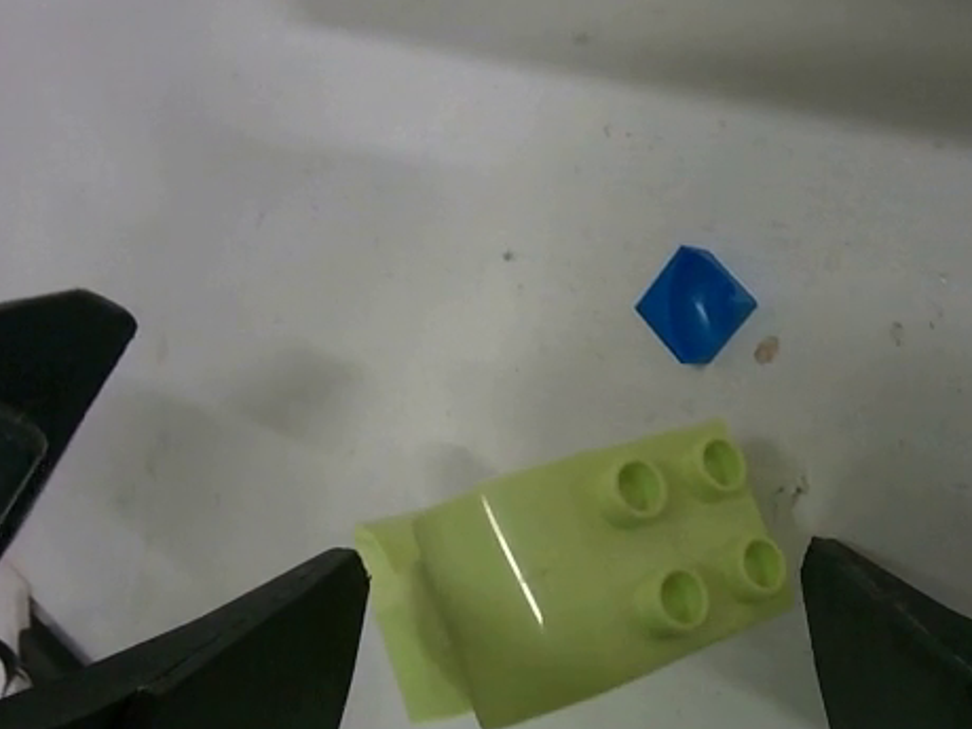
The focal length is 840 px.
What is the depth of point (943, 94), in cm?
13.2
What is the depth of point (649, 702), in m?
0.181
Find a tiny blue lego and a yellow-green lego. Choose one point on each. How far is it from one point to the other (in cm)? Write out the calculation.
Tiny blue lego: at (694, 301), depth: about 15.7 cm
Yellow-green lego: at (569, 599), depth: about 11.4 cm
Difference across the image: about 5.3 cm
Depth difference = 15.7 - 11.4 = 4.3 cm
Total distance = sqrt(difference across the image^2 + depth difference^2) = sqrt(5.3^2 + 4.3^2) = 6.8 cm
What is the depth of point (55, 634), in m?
0.416
